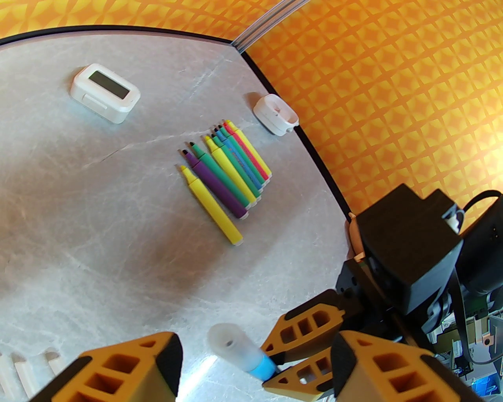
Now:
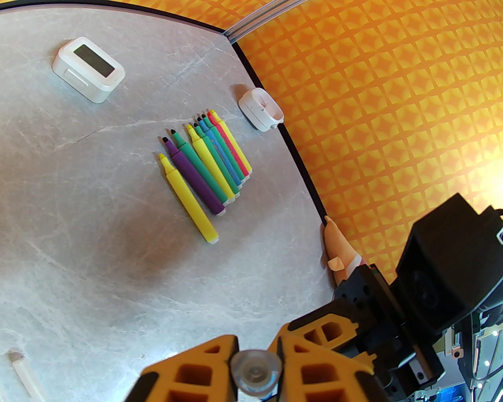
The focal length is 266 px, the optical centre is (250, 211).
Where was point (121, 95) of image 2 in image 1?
[139, 114]
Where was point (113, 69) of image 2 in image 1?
[128, 91]
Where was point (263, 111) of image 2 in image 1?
[277, 116]
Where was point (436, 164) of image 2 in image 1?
[451, 151]
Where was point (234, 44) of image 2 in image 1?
[243, 53]
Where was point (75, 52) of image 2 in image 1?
[90, 78]
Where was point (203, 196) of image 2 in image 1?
[225, 202]
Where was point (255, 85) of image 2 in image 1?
[268, 92]
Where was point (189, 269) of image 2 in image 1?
[216, 270]
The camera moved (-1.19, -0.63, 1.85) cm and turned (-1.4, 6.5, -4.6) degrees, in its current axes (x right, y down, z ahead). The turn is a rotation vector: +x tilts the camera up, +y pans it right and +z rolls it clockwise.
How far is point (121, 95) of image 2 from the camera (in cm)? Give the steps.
Match in image 1: (139, 114)
Lens distortion: too large to triangulate
Estimated depth ≈ 26.4 cm
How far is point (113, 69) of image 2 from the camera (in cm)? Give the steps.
Match in image 1: (128, 91)
Lens distortion: too large to triangulate
Estimated depth ≈ 23.0 cm
